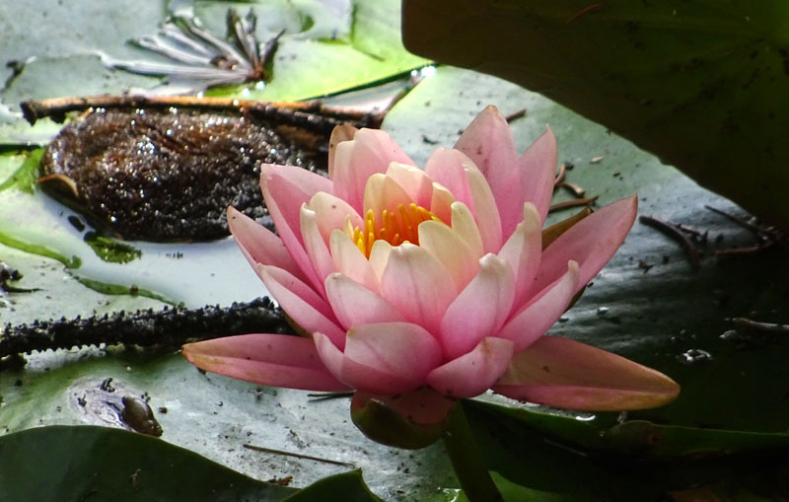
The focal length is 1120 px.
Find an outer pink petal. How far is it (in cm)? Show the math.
Position in the image: (584, 378)
Edge pixels: (507, 370), (679, 390)
Size in the image = √((679 − 507)² + (390 − 370)²) = 173 px
Real size ≈ 4.2 cm
Depth = focal length × real size / size in the image = 1120 × 4.2 / 173 = 27.2 cm
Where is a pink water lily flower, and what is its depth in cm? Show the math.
Position in the image: (428, 276)
Edge pixels: (247, 256), (677, 387)
Size in the image = √((677 − 247)² + (387 − 256)²) = 450 px
Real size ≈ 10.9 cm
Depth = focal length × real size / size in the image = 1120 × 10.9 / 450 = 27.1 cm
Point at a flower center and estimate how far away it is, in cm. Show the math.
Position in the image: (392, 227)
Edge pixels: (353, 240), (434, 214)
Size in the image = √((434 − 353)² + (240 − 214)²) = 85 px
Real size ≈ 2.2 cm
Depth = focal length × real size / size in the image = 1120 × 2.2 / 85 = 29.0 cm
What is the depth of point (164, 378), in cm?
35.8
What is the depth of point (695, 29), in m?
0.322
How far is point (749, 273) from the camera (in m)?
0.357
